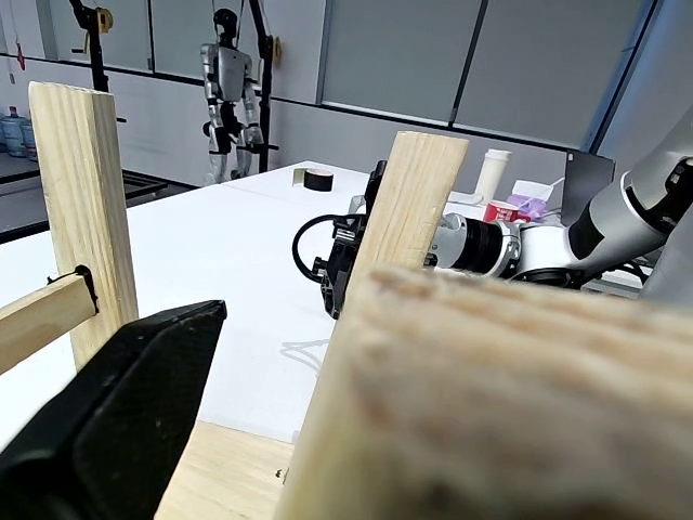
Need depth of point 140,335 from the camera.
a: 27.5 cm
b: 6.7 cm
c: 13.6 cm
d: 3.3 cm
b
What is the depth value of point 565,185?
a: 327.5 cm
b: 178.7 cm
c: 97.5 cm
c
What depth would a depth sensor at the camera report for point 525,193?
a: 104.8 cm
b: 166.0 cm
a
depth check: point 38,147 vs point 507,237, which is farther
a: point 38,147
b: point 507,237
b
